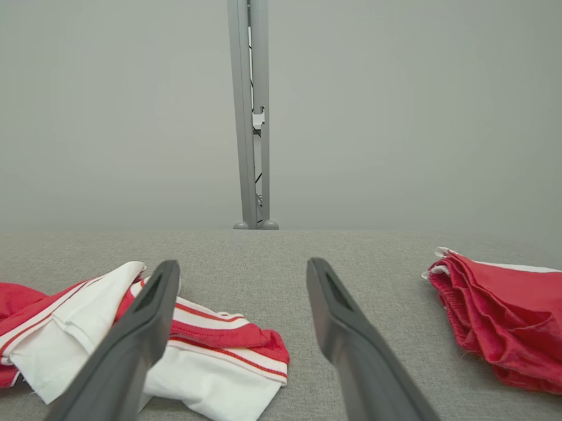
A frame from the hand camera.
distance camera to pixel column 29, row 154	69.8 centimeters.
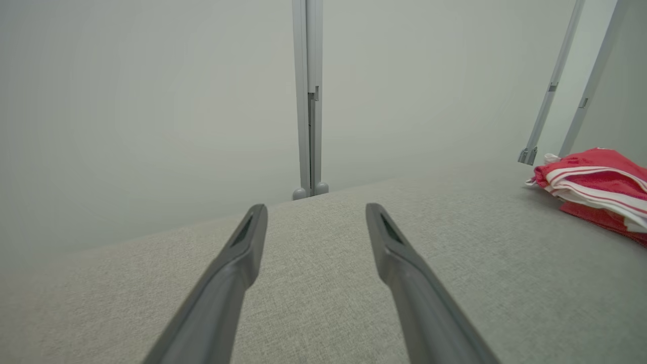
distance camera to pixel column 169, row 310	20.5 centimeters.
